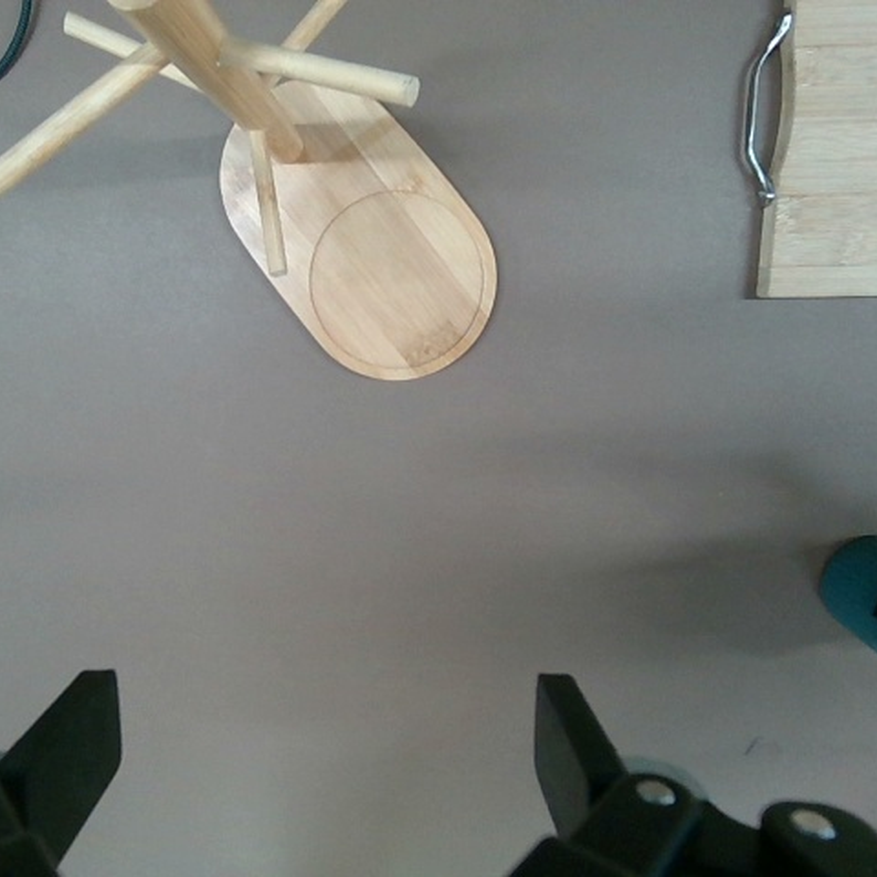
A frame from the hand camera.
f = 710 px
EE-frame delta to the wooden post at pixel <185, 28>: left by 5 centimetres, up by 19 centimetres, forward by 8 centimetres
